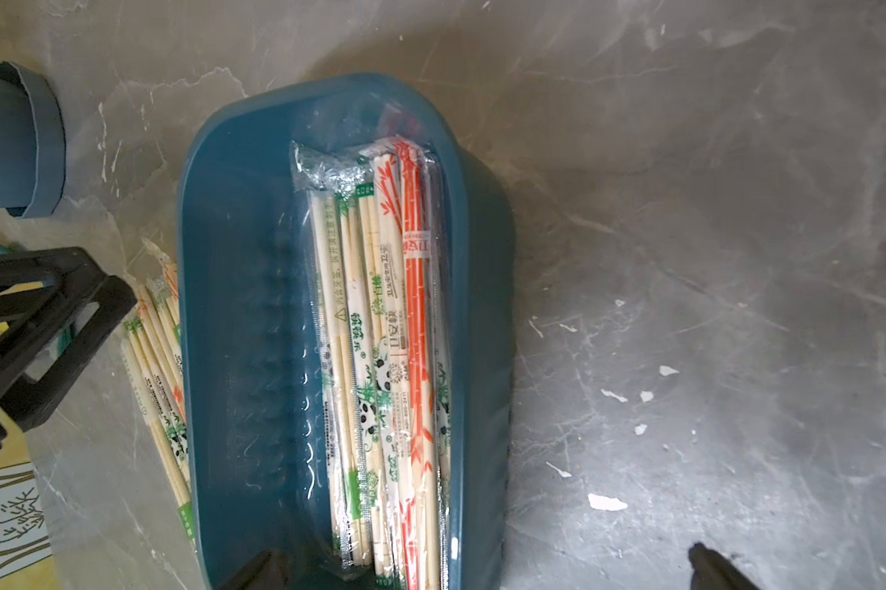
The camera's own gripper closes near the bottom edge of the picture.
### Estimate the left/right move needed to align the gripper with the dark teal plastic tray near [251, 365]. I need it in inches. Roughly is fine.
left: 5 inches

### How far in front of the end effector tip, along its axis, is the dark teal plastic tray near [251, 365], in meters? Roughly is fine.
0.14 meters

